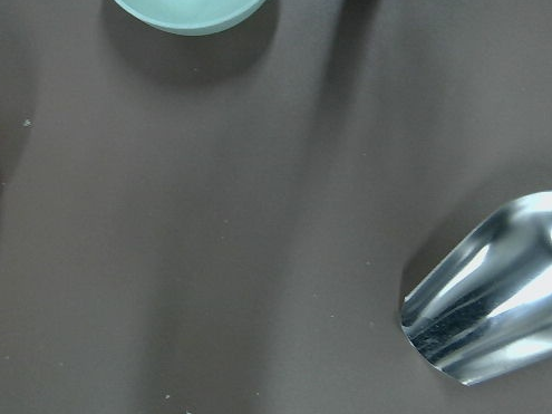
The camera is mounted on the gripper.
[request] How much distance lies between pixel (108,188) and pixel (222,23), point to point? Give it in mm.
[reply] 146 mm.
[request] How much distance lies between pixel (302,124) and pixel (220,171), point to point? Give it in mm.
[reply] 69 mm.
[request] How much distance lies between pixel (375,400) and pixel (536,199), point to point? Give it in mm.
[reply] 172 mm.
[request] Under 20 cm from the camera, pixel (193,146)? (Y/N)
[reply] N.
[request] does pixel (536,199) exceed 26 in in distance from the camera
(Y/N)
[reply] N.
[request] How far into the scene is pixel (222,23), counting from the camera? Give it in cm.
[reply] 33.1 cm.
